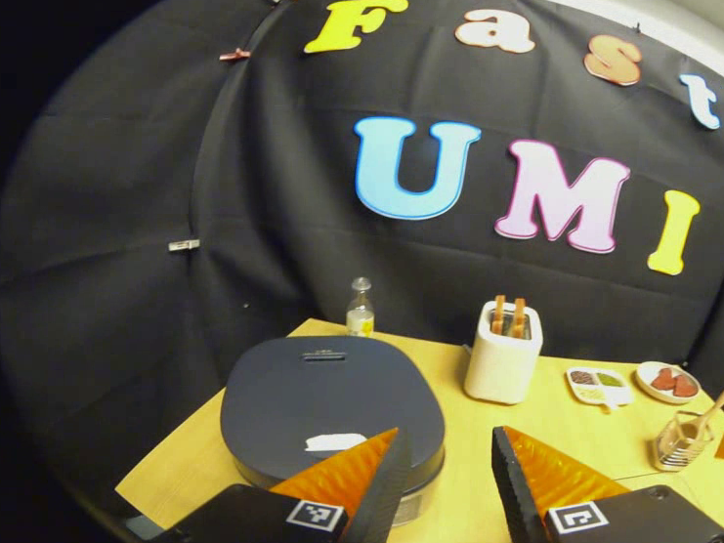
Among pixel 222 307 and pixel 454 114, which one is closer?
pixel 454 114

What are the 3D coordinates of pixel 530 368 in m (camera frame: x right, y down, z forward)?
(0.298, 0.204, 0.483)

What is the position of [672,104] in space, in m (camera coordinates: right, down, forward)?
(0.884, -0.653, 0.466)

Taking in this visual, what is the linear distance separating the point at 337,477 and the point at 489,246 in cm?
78.0

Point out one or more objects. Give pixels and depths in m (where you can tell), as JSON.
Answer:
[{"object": "desk", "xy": [464, 538]}, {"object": "holder", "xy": [681, 442], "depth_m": 0.220}]

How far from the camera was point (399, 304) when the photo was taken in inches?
34.64

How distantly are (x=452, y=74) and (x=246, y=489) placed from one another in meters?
0.971

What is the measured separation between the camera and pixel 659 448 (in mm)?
263

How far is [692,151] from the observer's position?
48.5 cm

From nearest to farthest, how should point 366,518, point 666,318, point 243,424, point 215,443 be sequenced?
point 366,518 → point 243,424 → point 215,443 → point 666,318

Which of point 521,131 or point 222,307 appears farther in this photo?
point 222,307

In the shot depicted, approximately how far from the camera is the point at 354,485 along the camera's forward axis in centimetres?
8.9

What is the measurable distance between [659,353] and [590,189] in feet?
2.242

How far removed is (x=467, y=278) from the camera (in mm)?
810

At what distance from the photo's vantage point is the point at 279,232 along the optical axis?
0.920 m

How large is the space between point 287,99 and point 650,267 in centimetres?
125.9

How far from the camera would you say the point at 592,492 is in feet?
0.181

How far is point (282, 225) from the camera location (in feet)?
2.982
